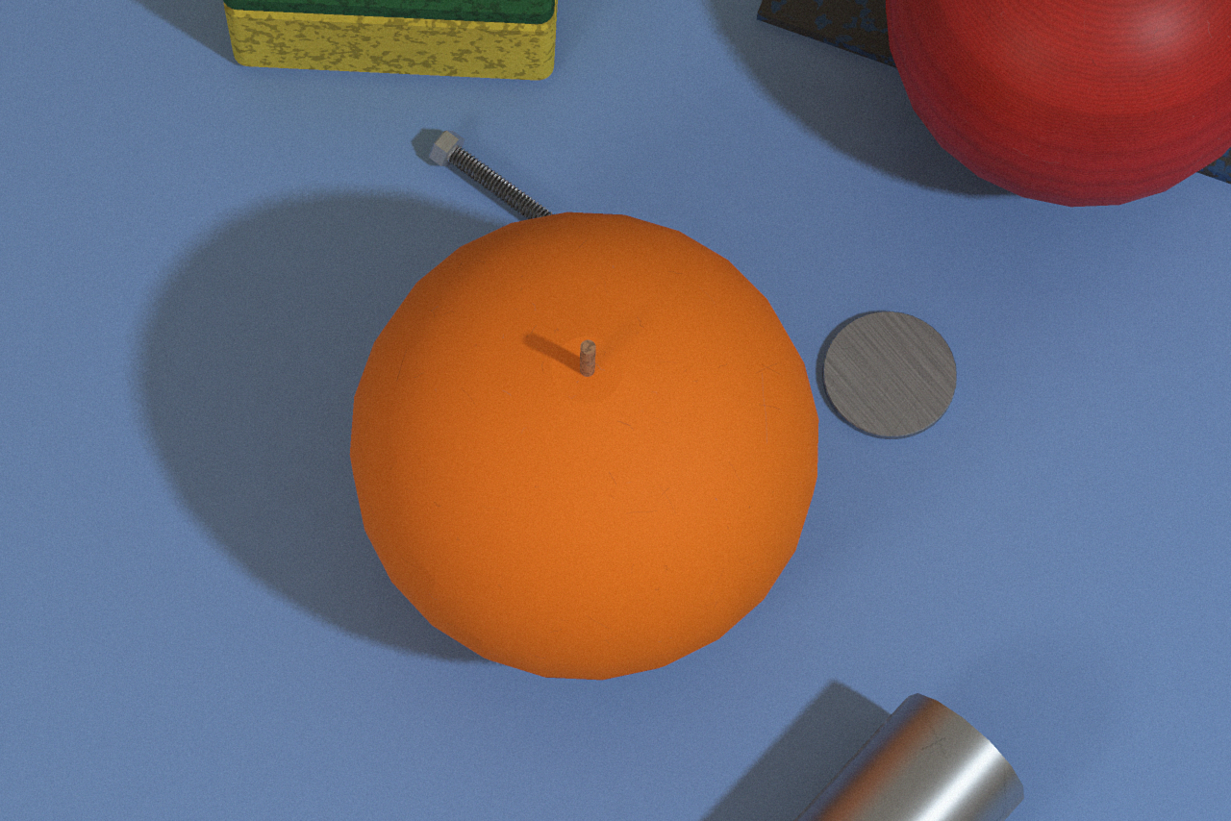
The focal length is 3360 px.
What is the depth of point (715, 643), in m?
0.61
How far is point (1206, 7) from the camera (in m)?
0.58
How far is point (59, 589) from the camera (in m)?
0.61
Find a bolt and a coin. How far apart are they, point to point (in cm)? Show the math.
Bolt: at (484, 175), depth ≈ 63.6 cm
Coin: at (890, 375), depth ≈ 62.7 cm
Gap across the image ≈ 8.5 cm
Depth gap = 63.6 − 62.7 = 0.9 cm
Distance = √(gap across the image² + depth gap²) = √(8.5² + 0.9²) = 8.5 cm
